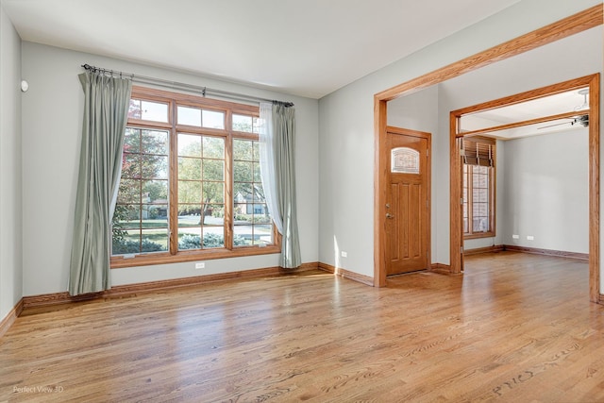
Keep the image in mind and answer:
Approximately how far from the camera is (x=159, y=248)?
4418mm

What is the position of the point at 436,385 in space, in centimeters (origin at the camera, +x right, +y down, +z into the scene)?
(85, 117, 201)

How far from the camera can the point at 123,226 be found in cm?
417

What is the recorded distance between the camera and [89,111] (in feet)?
12.4

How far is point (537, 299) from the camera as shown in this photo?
12.5ft

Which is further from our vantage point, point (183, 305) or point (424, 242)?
point (424, 242)

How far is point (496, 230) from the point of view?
770 centimetres

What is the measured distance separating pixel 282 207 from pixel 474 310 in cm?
299

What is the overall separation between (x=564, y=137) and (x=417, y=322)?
253 inches

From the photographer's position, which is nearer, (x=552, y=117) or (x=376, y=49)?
(x=376, y=49)

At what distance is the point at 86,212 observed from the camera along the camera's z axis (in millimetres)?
3721

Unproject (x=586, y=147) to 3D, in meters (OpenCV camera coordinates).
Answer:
(5.89, -1.11, 6.54)

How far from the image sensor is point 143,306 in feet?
11.8

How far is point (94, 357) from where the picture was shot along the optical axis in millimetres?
2412

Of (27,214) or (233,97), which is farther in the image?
(233,97)

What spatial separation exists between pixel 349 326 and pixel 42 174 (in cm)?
379

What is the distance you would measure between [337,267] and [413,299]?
5.13 feet

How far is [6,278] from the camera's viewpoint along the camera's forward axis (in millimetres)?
2947

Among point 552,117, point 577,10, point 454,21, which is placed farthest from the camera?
point 552,117

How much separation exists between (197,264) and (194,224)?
1.95ft

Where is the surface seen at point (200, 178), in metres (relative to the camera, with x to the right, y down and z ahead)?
(-1.50, -0.34, 4.69)

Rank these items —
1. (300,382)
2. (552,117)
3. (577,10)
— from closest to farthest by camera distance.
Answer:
1. (300,382)
2. (577,10)
3. (552,117)

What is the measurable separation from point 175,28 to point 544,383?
430 cm
